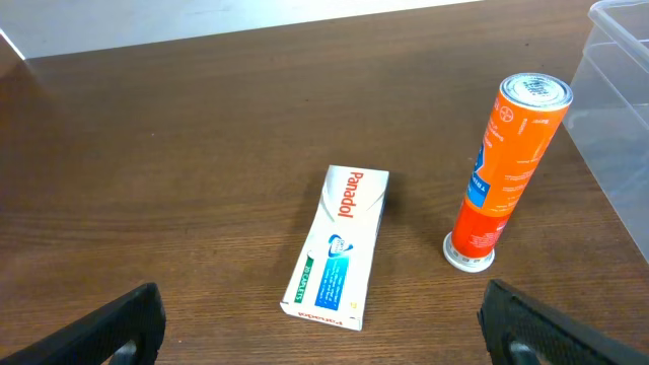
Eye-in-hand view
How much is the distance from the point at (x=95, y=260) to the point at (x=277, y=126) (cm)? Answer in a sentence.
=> The point at (x=277, y=126) lies at a distance from the point at (x=95, y=260) of about 21.3 cm.
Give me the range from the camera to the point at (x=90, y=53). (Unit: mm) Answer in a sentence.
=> The point at (x=90, y=53) lies at roughly 583 mm from the camera.
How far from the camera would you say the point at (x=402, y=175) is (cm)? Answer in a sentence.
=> The depth of the point at (x=402, y=175) is 29.8 cm.
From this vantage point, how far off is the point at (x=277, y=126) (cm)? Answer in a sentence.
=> In camera coordinates, the point at (x=277, y=126) has a depth of 37.0 cm.
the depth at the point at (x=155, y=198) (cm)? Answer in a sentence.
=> The z-distance from the camera to the point at (x=155, y=198) is 31.6 cm.
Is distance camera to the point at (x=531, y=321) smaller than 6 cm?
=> no
